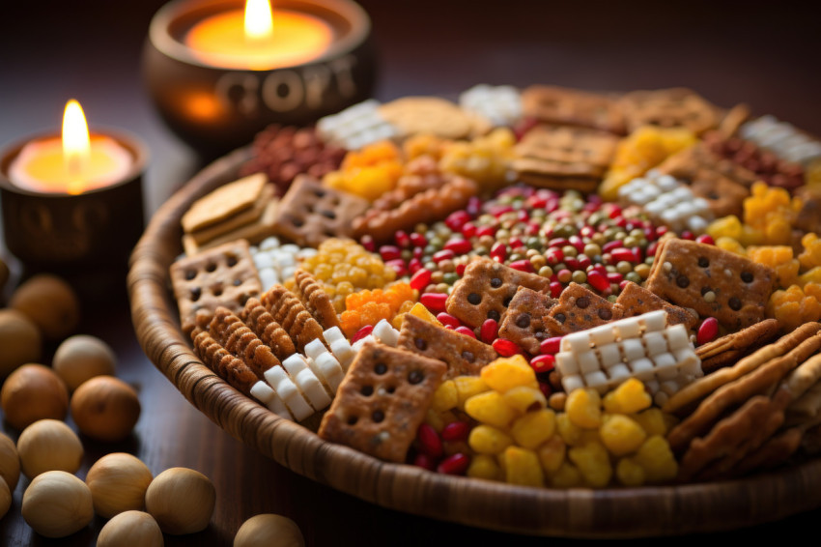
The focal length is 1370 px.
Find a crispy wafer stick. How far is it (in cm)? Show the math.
Location: (739, 369)
Edge pixels: (664, 410), (820, 325)
Apparent size = √((820 - 664)² + (410 - 325)²) = 178 px
True size ≈ 7.2 cm
Depth = focal length × true size / apparent size = 1370 × 7.2 / 178 = 55.4 cm
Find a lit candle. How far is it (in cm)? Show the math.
Location: (70, 159)
Edge pixels: (9, 168), (127, 151)
Apparent size = √((127 - 9)² + (168 - 151)²) = 119 px
True size ≈ 6.8 cm
Depth = focal length × true size / apparent size = 1370 × 6.8 / 119 = 78.3 cm
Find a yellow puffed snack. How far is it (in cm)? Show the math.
Location: (509, 374)
Edge pixels: (481, 374), (535, 374)
Apparent size = 535 - 481 = 54 px
True size ≈ 2.2 cm
Depth = focal length × true size / apparent size = 1370 × 2.2 / 54 = 55.8 cm
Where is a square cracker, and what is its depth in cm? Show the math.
Location: (382, 401)
Edge pixels: (345, 444), (421, 356)
Apparent size = √((421 - 345)² + (444 - 356)²) = 116 px
True size ≈ 4.8 cm
Depth = focal length × true size / apparent size = 1370 × 4.8 / 116 = 56.7 cm
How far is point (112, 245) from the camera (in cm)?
77.0
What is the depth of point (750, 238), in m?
0.678
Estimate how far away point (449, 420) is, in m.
0.576
